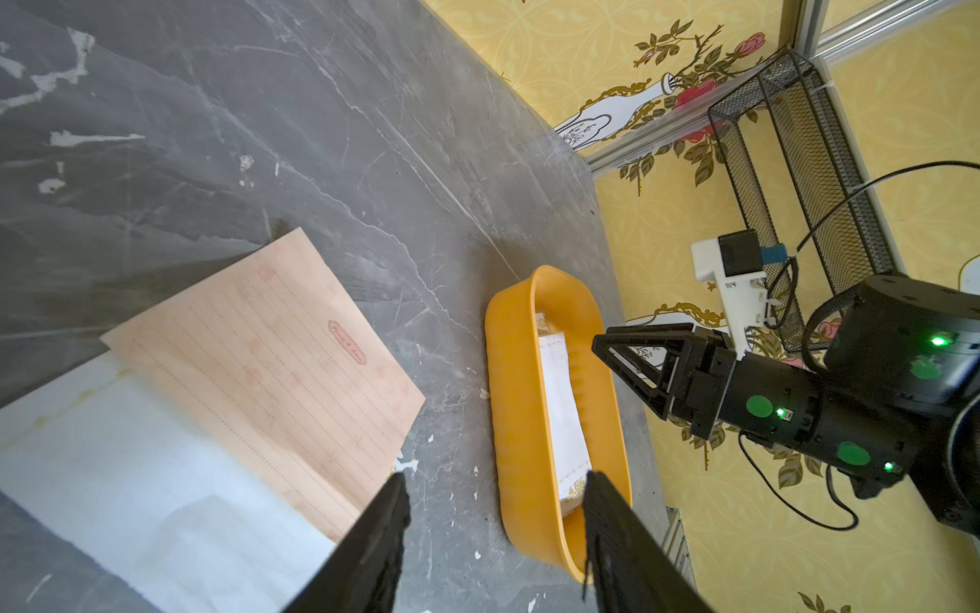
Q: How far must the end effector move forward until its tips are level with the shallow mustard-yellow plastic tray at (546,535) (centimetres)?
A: 8.0 centimetres.
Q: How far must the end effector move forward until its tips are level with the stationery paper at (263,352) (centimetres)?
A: 8.2 centimetres.
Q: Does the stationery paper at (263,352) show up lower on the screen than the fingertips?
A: No.
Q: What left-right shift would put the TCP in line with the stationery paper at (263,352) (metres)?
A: 0.117 metres to the left.
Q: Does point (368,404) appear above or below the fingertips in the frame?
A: Above.
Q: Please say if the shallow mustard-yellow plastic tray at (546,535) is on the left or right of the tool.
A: Right.
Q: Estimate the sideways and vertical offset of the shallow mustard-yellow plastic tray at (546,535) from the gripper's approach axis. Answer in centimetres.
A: 3.7 centimetres to the right; 15.9 centimetres down.
